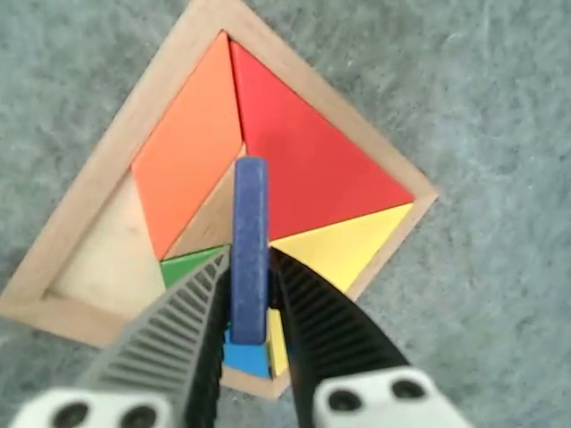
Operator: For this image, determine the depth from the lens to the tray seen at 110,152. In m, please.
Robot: 0.124 m
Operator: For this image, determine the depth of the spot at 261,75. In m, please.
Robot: 0.130 m
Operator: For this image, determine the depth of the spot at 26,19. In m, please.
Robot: 0.110 m
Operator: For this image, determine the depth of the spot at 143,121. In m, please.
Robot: 0.124 m
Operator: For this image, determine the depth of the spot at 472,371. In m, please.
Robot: 0.249 m
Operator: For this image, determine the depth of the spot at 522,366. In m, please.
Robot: 0.268 m
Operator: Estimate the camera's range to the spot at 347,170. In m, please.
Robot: 0.154 m
